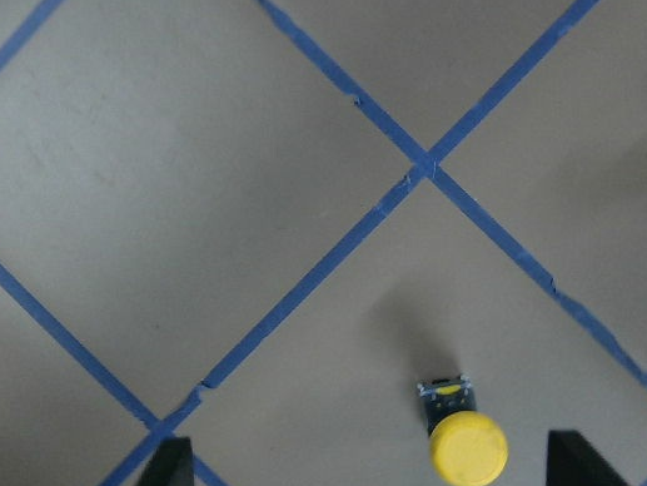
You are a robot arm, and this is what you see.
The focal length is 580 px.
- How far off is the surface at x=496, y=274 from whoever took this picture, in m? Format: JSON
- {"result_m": 0.359}
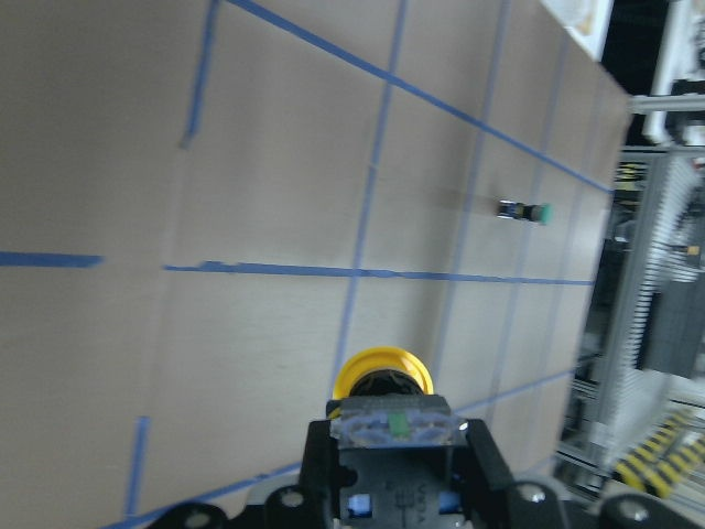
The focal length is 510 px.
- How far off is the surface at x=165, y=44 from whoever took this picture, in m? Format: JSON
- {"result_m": 0.415}
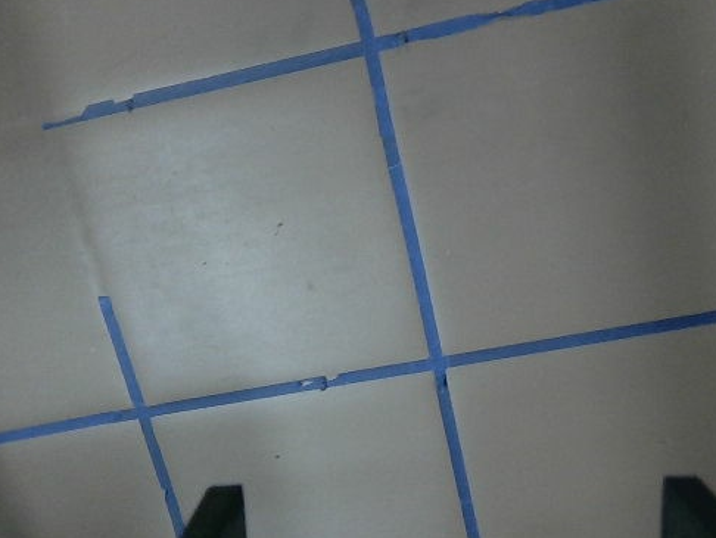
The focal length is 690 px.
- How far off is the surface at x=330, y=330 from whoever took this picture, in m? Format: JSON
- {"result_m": 0.534}
